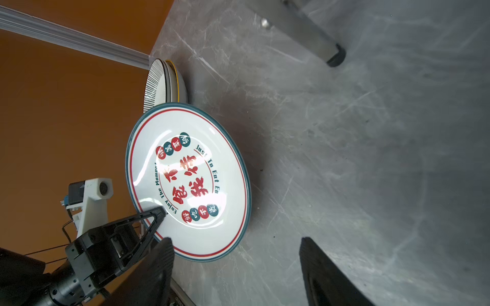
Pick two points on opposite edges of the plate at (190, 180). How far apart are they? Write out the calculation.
Physical span ≈ 19.3 cm
Edges: (143, 116), (235, 246)
Span in pixels = √((235 − 143)² + (246 − 116)²) = 159 px
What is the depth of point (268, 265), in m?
0.212
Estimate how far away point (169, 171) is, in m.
0.245
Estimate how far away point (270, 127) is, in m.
0.212
